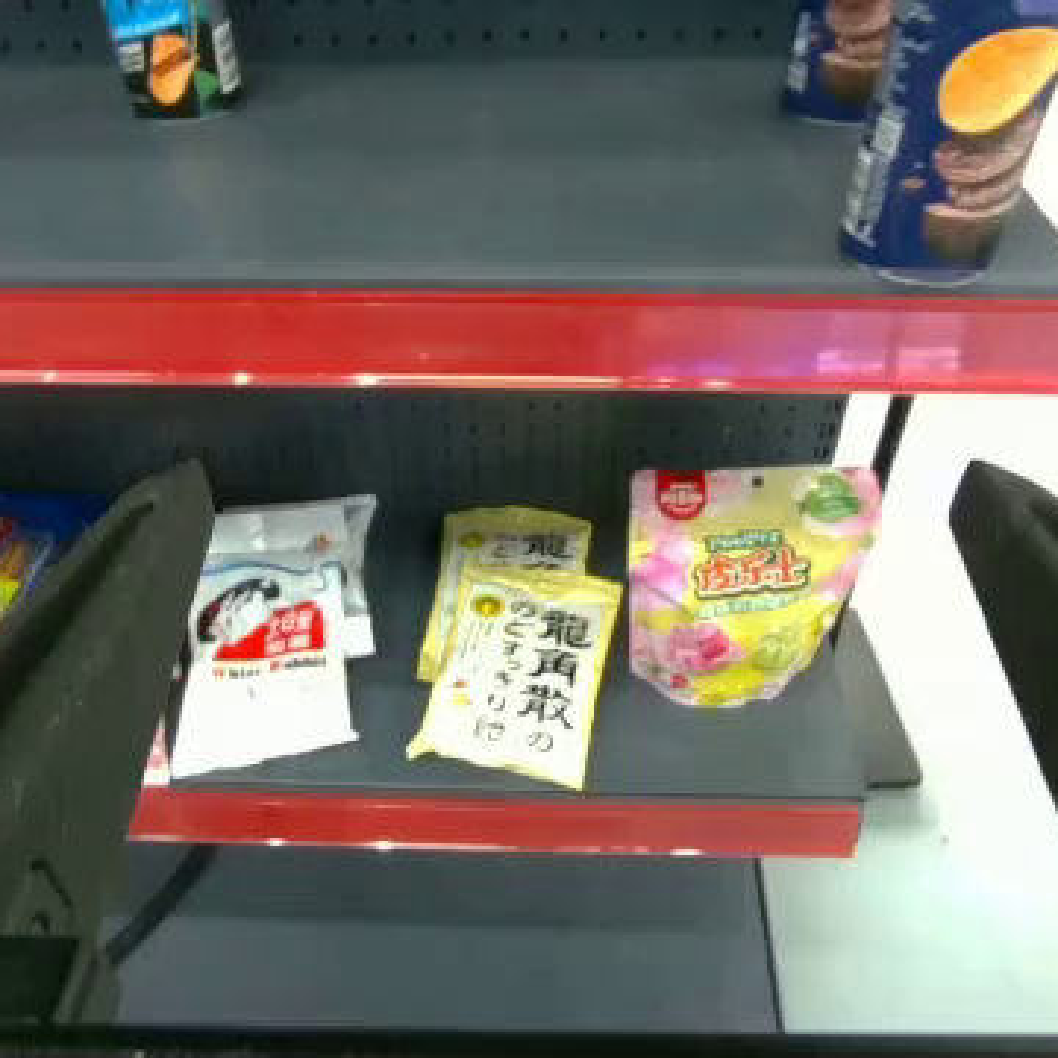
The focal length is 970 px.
If the box drawn around the white sachet at column 271, row 633 is expanded until it covers the pink-and-green pouch too, which vertical edge of the box stays where it was, the right or left one?
A. right B. left
Answer: B
Leave the leftmost of the two items and take the other. Which one gets taken, the white sachet at column 271, row 633 or the pink-and-green pouch?
A. the white sachet B. the pink-and-green pouch
Answer: B
